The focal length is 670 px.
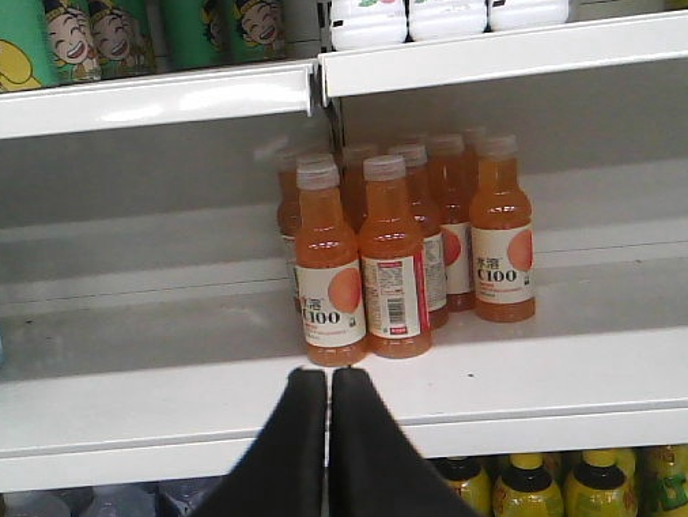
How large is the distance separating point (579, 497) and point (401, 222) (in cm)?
31.3

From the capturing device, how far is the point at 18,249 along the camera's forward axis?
0.88m

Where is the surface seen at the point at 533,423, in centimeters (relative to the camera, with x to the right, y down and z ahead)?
(15.2, 13.3, 54.8)

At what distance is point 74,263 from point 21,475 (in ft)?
1.21

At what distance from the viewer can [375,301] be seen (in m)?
0.65

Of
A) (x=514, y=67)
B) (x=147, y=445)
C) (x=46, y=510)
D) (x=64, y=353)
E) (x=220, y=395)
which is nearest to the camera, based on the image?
(x=514, y=67)

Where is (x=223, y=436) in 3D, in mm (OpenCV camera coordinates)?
(-102, 151, 569)

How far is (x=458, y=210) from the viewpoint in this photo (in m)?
0.73

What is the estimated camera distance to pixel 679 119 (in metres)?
0.81

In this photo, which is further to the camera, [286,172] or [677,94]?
[677,94]

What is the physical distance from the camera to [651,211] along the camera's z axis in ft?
2.77

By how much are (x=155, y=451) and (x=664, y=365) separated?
1.461 feet

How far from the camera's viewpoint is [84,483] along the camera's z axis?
570mm

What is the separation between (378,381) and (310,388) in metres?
0.53

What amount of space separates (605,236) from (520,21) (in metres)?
0.41

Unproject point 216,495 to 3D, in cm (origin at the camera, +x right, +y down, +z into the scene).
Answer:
(-1.5, 2.7, 7.7)

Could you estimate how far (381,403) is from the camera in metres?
0.10

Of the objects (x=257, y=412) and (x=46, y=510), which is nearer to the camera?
(x=257, y=412)

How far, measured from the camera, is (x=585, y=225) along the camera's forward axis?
853 mm

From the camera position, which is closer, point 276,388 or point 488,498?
point 276,388

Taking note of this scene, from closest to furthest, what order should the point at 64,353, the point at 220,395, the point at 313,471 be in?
the point at 313,471 → the point at 220,395 → the point at 64,353

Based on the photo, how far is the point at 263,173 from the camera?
0.84m

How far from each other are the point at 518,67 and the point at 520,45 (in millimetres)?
14
